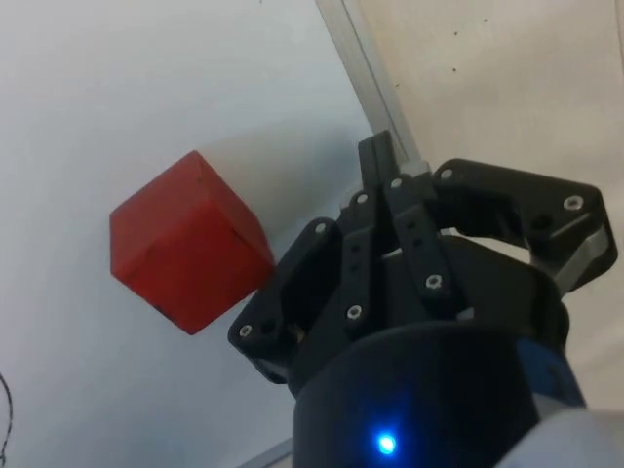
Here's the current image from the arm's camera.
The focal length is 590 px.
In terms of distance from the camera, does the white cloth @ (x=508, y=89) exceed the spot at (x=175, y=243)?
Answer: Yes.
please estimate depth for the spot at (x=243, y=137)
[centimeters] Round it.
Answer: It's about 27 cm away.
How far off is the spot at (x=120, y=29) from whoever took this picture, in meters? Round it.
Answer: Close to 0.23 m.
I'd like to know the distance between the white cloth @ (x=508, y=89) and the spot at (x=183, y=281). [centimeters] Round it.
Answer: That's roughly 19 cm.
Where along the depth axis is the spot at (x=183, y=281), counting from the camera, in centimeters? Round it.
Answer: It's about 24 cm away.
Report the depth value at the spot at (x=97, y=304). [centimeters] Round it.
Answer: Its depth is about 30 cm.
